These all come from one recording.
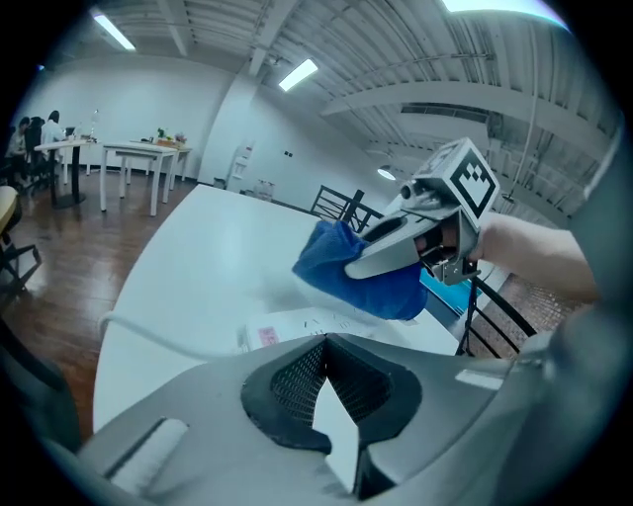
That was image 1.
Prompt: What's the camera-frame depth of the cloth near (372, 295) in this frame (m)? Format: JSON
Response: {"estimate_m": 0.16}

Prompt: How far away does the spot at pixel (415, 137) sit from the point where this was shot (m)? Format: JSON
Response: {"estimate_m": 2.21}

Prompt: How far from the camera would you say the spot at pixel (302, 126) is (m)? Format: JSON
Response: {"estimate_m": 2.75}

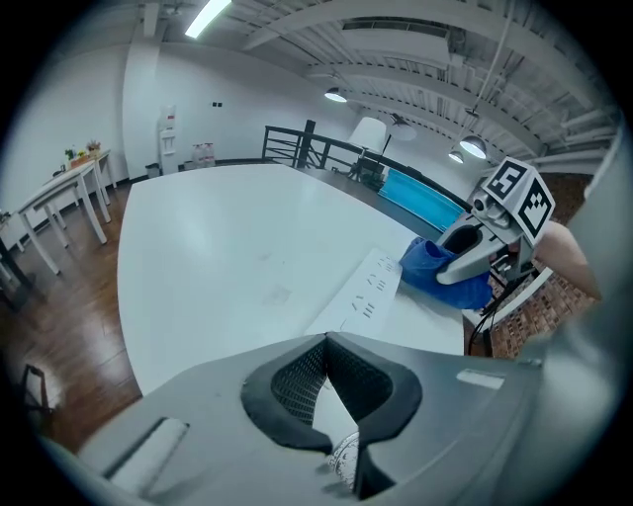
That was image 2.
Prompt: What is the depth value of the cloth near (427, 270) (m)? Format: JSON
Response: {"estimate_m": 0.17}

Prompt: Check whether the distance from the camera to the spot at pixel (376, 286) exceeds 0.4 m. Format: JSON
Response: {"estimate": false}

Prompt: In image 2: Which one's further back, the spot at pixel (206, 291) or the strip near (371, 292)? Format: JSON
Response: {"estimate": "strip near (371, 292)"}

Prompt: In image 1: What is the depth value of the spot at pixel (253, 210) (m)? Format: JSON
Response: {"estimate_m": 0.44}

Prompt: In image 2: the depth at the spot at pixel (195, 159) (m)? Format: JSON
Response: {"estimate_m": 2.07}

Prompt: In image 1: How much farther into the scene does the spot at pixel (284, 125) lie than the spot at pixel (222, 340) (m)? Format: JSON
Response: {"estimate_m": 2.48}

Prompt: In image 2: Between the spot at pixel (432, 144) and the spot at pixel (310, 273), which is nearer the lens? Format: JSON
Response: {"estimate": "spot at pixel (310, 273)"}

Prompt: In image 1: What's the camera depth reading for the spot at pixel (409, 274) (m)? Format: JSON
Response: {"estimate_m": 0.15}

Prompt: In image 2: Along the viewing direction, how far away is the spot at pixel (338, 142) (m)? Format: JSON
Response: {"estimate_m": 1.39}

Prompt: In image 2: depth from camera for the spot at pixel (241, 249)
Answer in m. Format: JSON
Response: {"estimate_m": 0.19}

